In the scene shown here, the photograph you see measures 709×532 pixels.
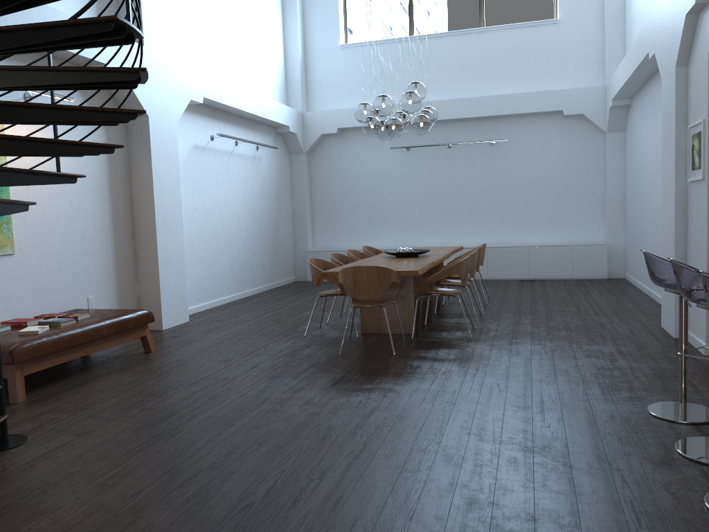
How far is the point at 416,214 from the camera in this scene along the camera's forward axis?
472 inches

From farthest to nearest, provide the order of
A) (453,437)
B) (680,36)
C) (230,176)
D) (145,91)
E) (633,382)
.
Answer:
(230,176) > (145,91) > (680,36) > (633,382) > (453,437)

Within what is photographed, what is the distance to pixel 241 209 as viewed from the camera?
10194mm

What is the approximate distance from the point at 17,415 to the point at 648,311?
6.68m

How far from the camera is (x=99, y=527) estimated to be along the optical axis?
2649 millimetres

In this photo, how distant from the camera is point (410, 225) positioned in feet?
39.5

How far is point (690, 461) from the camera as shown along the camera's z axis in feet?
10.1

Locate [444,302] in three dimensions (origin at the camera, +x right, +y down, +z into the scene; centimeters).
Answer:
(129, 52, 878)

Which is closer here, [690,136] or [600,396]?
[600,396]

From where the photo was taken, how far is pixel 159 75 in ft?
24.4

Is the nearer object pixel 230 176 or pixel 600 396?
pixel 600 396

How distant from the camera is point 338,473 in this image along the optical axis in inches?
122

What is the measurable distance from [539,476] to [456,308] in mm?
5246

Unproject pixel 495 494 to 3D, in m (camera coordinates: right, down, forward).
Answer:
(0.64, 1.05, 2.81)

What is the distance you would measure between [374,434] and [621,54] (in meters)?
9.38

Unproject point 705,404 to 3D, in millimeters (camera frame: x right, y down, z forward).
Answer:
(2248, 888, 3929)

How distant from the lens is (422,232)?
12.0 m

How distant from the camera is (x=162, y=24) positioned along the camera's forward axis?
7.51 metres

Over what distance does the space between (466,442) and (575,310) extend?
472 centimetres

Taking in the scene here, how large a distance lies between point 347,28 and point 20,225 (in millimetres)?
8510

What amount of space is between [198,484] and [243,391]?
1.61 metres

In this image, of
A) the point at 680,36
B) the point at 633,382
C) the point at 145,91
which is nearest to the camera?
the point at 633,382

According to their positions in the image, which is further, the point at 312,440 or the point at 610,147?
the point at 610,147
